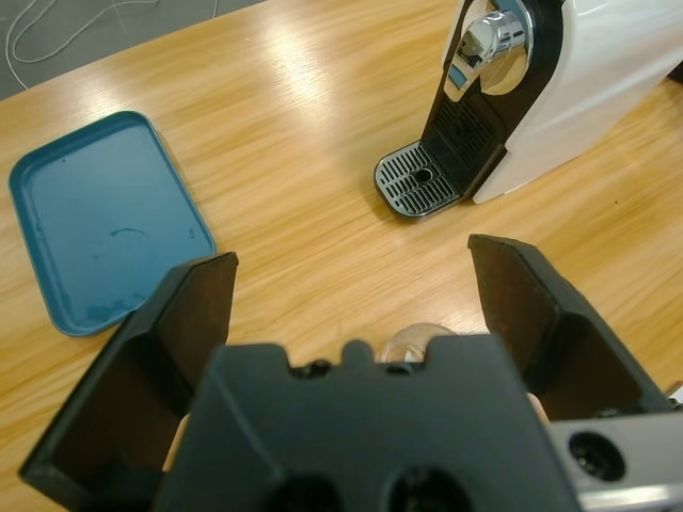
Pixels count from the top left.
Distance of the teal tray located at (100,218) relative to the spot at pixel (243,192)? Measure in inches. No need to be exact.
About 6in.
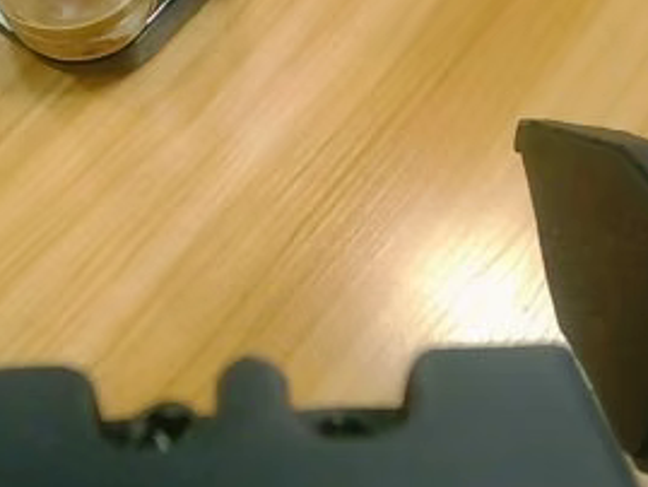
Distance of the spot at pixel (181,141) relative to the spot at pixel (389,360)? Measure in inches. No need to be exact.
About 5in.
